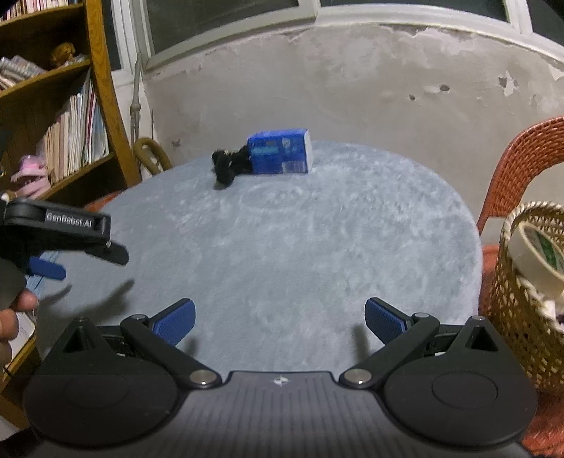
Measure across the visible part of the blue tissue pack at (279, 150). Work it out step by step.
Real span ≈ 6.7 cm
Edges: (278, 130), (281, 173)
Span in pixels = √((281 − 278)² + (173 − 130)²) = 43 px
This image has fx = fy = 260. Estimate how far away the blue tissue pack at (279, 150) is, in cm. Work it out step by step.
Depth = focal length × real span ÷ span in pixels = 260 × 6.7 ÷ 43 = 40.5 cm
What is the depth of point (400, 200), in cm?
28.5
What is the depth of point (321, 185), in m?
0.349
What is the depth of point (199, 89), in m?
0.912
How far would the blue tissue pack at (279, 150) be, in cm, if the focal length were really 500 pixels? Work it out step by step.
Depth = focal length × real span ÷ span in pixels = 500 × 6.7 ÷ 43 = 77.9 cm
